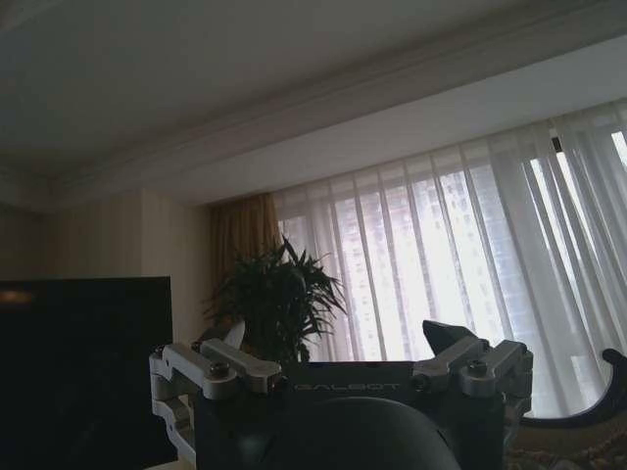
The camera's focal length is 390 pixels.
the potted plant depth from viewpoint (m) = 1.93
